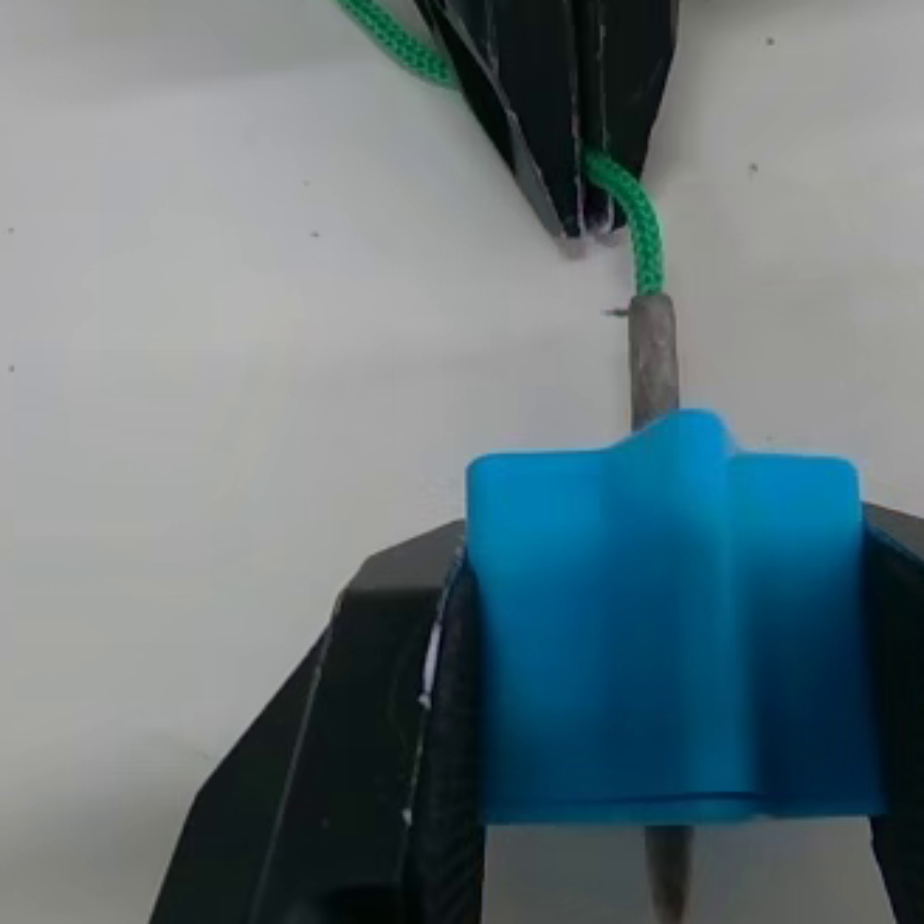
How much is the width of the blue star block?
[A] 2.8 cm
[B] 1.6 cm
A
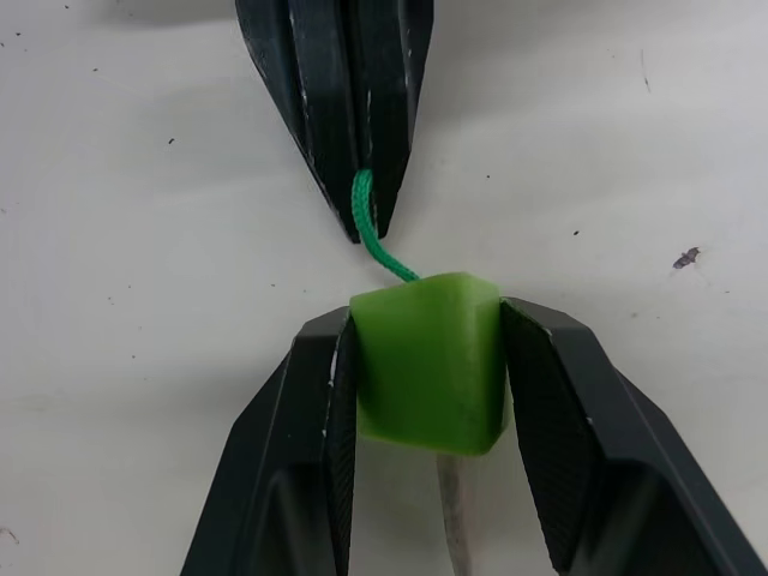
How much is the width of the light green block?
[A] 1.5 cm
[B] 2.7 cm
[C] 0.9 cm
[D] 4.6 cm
B
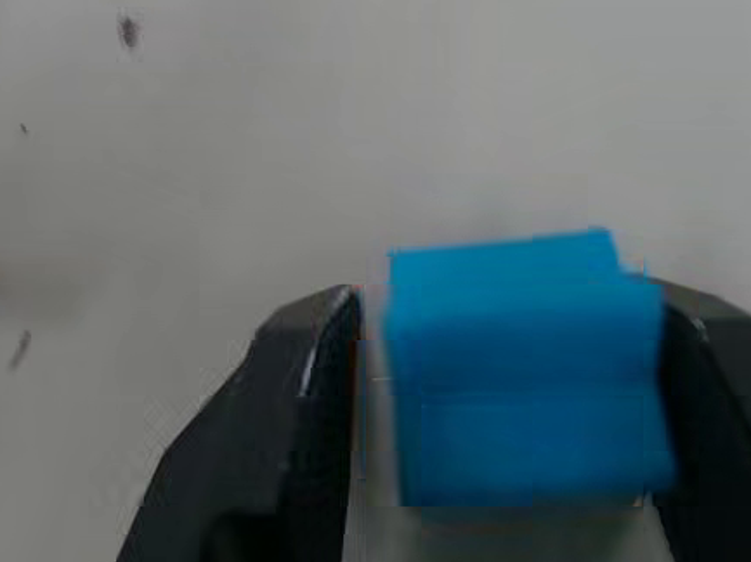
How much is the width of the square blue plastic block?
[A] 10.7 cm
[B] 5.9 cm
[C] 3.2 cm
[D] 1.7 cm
C
